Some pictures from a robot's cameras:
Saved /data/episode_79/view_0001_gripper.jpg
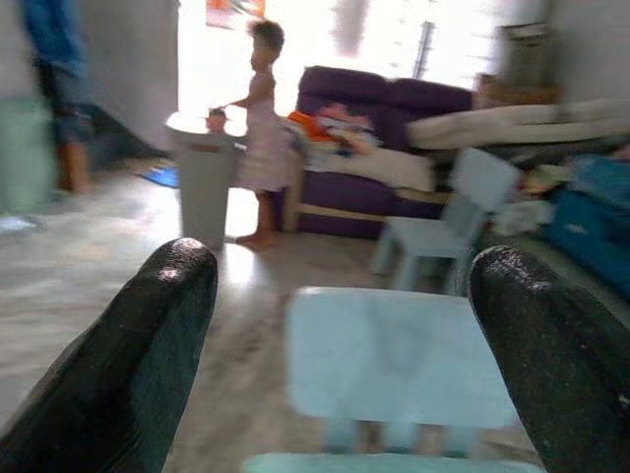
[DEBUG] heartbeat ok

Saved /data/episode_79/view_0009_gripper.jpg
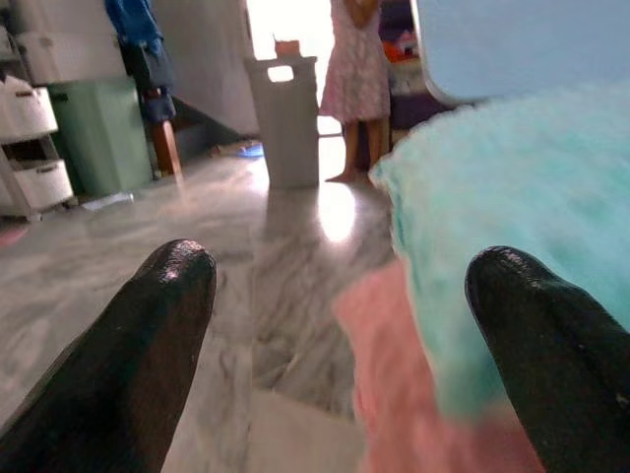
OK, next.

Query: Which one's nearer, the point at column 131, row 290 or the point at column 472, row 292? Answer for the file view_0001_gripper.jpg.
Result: point at column 131, row 290
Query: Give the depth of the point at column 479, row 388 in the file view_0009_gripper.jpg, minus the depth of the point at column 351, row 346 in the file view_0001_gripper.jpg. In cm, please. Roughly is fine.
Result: -46
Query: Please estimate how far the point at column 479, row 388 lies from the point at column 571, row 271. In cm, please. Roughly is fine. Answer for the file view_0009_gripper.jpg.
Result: 4
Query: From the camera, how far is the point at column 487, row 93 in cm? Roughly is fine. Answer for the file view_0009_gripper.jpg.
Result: 36
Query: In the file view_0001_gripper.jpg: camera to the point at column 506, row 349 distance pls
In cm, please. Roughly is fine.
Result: 9
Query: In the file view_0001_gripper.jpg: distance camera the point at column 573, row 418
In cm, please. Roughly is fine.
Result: 7
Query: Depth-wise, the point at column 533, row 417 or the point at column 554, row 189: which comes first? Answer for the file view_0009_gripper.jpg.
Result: point at column 533, row 417
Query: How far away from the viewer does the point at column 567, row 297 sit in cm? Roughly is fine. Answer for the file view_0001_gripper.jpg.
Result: 7
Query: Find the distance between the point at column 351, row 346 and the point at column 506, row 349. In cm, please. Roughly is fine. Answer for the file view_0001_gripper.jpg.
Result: 49
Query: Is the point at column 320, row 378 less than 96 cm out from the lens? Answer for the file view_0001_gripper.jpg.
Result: yes
